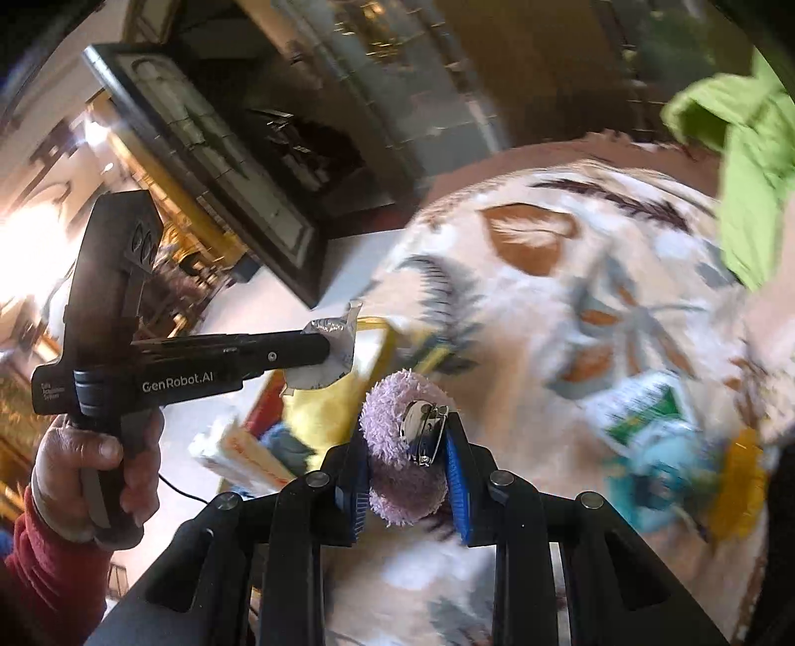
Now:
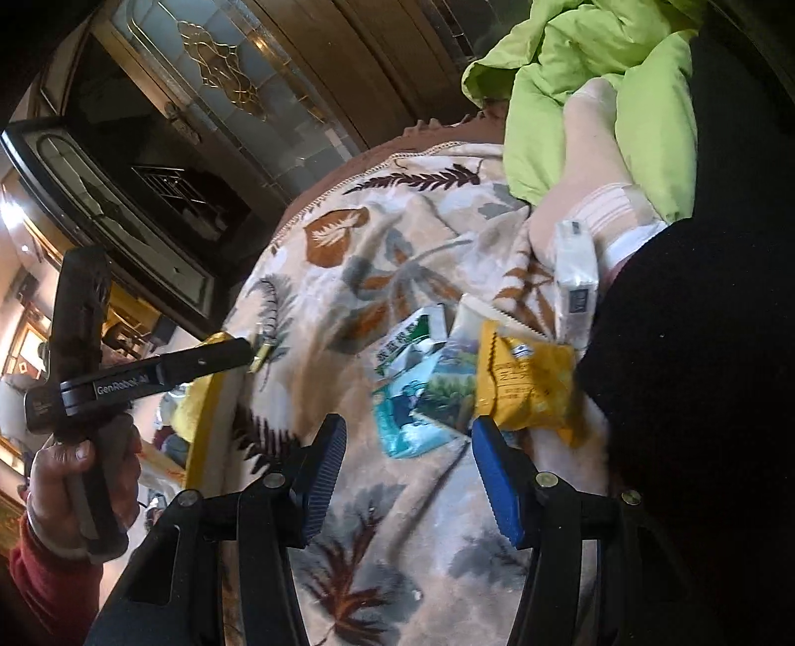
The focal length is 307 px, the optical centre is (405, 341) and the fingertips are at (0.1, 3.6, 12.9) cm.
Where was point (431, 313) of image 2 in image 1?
[675, 385]
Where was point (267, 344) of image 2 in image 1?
[444, 348]
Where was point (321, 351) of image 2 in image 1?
[534, 385]
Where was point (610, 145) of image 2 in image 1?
out of view
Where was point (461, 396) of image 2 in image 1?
[707, 494]
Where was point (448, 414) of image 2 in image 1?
[693, 509]
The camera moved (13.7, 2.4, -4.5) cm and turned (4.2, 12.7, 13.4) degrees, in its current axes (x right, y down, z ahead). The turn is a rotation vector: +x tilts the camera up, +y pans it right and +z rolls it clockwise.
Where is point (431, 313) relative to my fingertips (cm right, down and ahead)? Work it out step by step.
Same point in image 1: (675, 385)
Lens distortion: too large to triangulate
Depth ≈ 23.8 cm
Right of the camera = (x - centre x) * depth / focal length = (431 - 405) * 23.8 / 307 = 2.0 cm
Down from the camera = (y - centre y) * depth / focal length = (313 - 341) * 23.8 / 307 = -2.2 cm
Offset = (right, down, depth) - fingertips = (2.0, -2.2, 23.8) - (0.1, 3.6, 12.9) = (1.9, -5.8, 10.9) cm
Would closing now pinch that exact spot? no
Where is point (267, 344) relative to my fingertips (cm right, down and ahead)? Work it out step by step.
Same point in image 1: (444, 348)
Lens distortion: too large to triangulate
Depth ≈ 33.0 cm
Right of the camera ≈ -16.0 cm
Down from the camera ≈ 0.3 cm
Offset = (right, down, depth) - fingertips = (-16.0, 0.3, 33.0) - (0.1, 3.6, 12.9) = (-16.1, -3.3, 20.1) cm
Would closing now pinch that exact spot? no
